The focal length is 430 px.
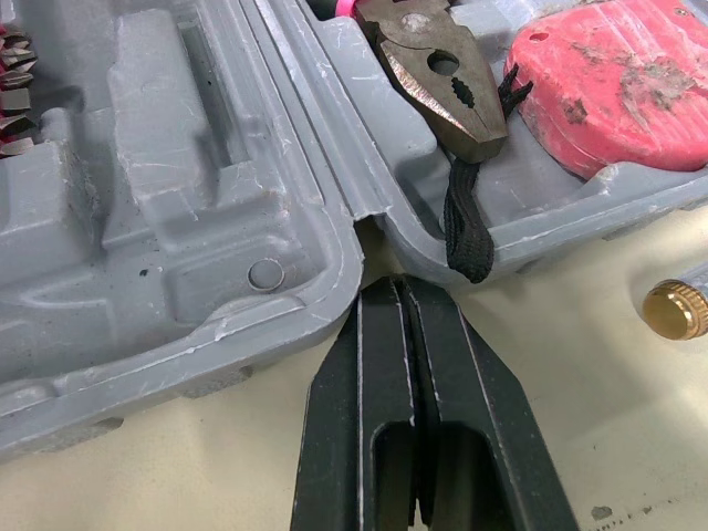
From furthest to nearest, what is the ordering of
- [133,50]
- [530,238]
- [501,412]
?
[133,50]
[530,238]
[501,412]

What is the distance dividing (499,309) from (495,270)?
0.107ft

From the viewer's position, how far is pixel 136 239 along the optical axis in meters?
0.097

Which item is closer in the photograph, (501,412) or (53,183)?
(501,412)

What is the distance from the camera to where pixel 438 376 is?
6.5 cm

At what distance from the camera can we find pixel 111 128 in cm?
10.8

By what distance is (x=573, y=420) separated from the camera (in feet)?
0.335

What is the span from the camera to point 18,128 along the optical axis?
0.100 m

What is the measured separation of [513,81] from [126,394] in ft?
0.377

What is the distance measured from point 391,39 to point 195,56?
5.6 cm

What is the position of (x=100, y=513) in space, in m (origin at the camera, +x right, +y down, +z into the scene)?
(-0.054, 0.052, 0.090)

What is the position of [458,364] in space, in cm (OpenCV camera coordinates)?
(1.6, 1.5, 6.7)

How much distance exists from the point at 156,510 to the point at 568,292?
112 mm

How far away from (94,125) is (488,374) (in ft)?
0.360

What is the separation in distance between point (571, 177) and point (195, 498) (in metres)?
0.118

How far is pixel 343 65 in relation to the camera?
0.104 meters

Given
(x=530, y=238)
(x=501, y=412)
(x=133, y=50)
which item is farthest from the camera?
(x=133, y=50)

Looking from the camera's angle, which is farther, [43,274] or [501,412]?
[43,274]

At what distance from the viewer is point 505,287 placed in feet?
0.380

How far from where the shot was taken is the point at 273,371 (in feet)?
0.344

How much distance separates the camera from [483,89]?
10.5 cm

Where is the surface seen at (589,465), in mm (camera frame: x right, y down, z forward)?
(53, 46, 98)

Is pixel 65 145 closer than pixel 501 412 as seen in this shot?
No
